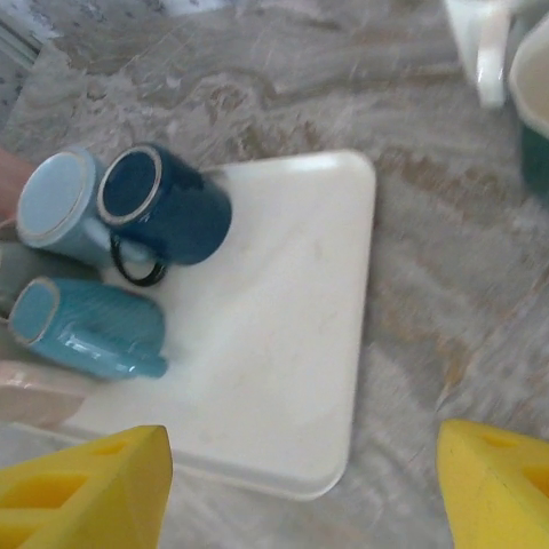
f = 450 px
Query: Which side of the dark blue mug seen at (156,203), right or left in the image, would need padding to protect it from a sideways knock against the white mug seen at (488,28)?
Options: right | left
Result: right
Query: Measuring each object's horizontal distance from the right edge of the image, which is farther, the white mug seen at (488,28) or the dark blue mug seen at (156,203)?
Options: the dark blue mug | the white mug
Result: the dark blue mug
